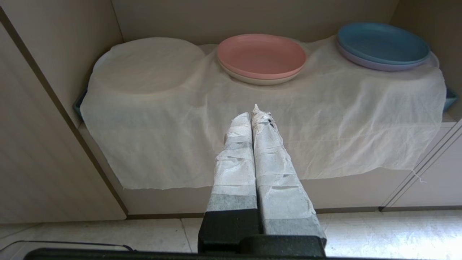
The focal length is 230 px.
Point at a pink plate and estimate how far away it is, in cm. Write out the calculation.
Location: (262, 56)
Edge pixels: (217, 52), (305, 60)
Size in pixels = sqrt((305 - 217)^2 + (60 - 52)^2) = 88 px
True size: about 18.5 cm
Distance from the camera = focal length * true size / size in pixels = 230 * 18.5 / 88 = 48.4 cm
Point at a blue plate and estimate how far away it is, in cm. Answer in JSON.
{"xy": [379, 42], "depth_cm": 55.9}
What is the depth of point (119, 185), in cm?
58.5
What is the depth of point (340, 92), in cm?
45.6
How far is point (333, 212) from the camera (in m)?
0.74
